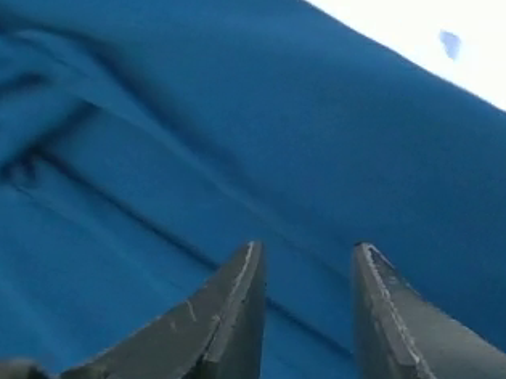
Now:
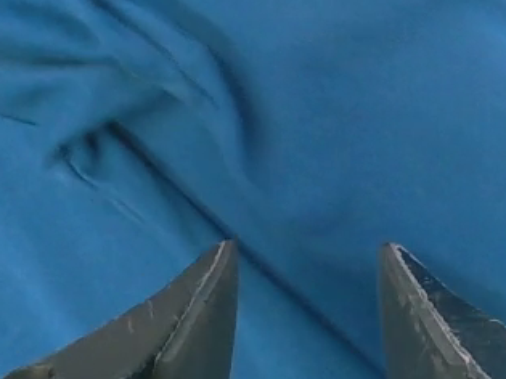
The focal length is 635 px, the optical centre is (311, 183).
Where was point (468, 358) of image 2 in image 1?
on the gripper
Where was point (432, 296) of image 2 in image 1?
on the gripper
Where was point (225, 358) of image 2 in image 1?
on the gripper
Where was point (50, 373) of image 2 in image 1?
on the gripper
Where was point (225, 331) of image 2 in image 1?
on the gripper
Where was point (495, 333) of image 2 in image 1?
on the gripper
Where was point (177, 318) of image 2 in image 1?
on the gripper
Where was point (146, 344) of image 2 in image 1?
on the gripper
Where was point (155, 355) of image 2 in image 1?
on the gripper
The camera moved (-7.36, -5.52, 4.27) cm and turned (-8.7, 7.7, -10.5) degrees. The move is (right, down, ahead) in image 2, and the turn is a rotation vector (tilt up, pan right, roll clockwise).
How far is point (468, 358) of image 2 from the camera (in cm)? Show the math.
Same point in image 1: it moves with the camera, so can't triangulate
Depth ≈ 8.0 cm
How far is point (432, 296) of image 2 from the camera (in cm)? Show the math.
Same point in image 1: it moves with the camera, so can't triangulate
Depth ≈ 10.7 cm
